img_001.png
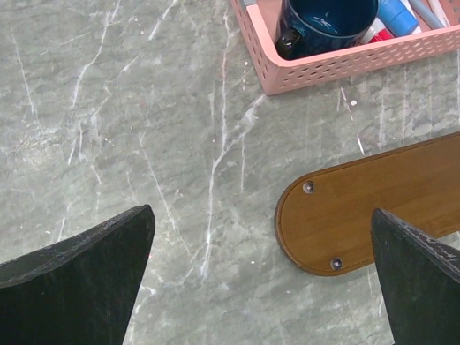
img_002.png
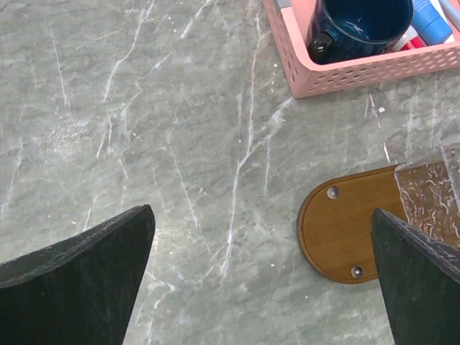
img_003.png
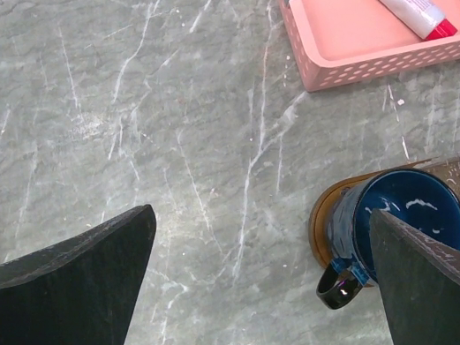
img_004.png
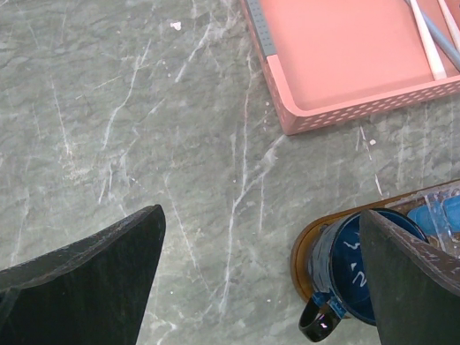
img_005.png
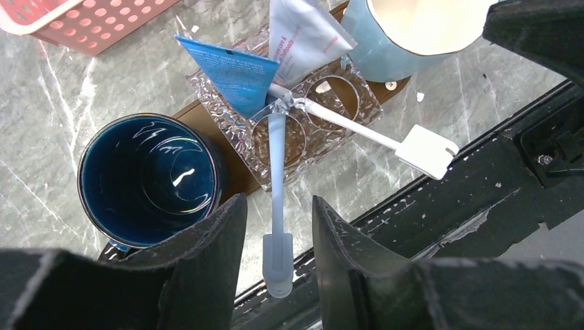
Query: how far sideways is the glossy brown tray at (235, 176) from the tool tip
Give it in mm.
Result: 48 mm to the left.
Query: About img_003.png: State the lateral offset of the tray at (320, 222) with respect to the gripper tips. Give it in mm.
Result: 45 mm to the right.
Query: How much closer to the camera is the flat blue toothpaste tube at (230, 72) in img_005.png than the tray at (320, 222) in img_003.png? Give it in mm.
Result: 194 mm.
